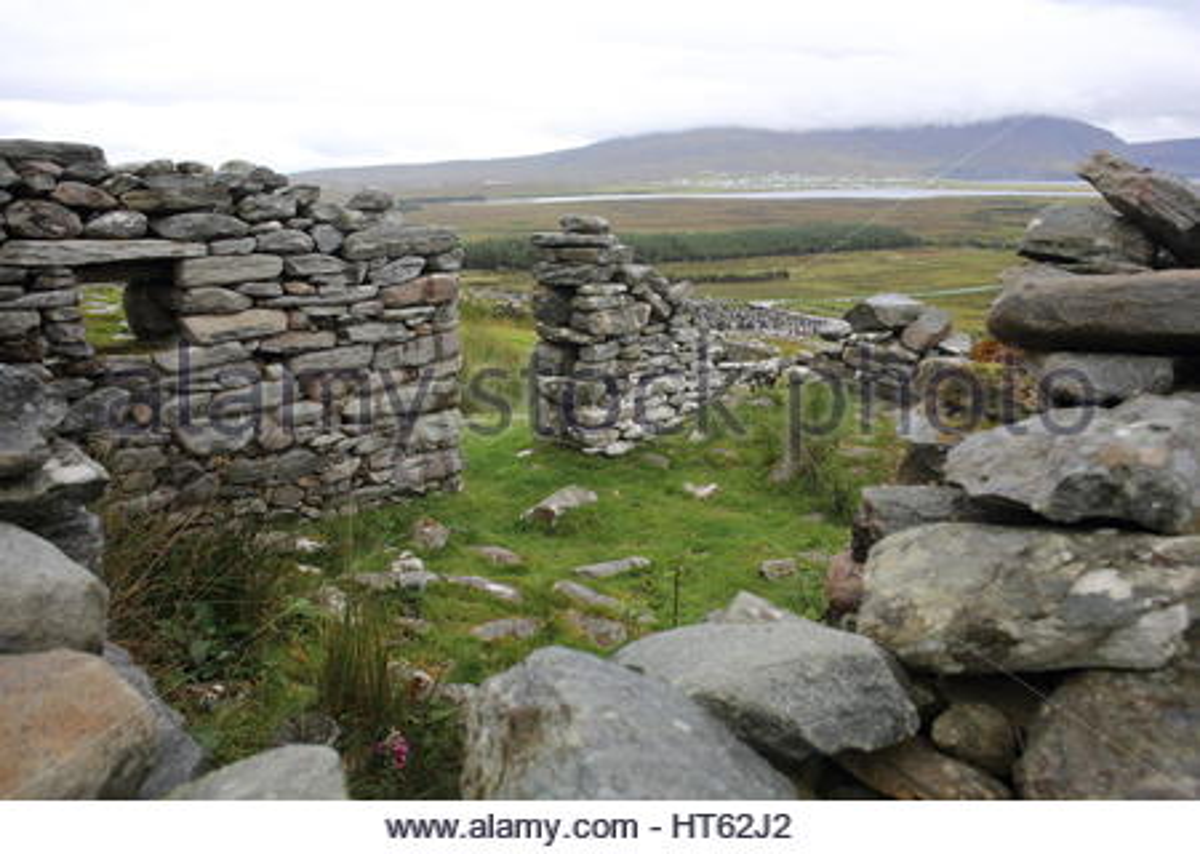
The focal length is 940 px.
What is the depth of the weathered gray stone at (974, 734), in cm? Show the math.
Opposite edges: (934, 717), (1016, 753)
Actual size ≈ 31.2 cm
Size in pixels = √((1016 - 934)² + (753 - 717)²) = 90 px
Depth = focal length · actual size / size in pixels = 940 · 31.2 / 90 = 325.9 cm
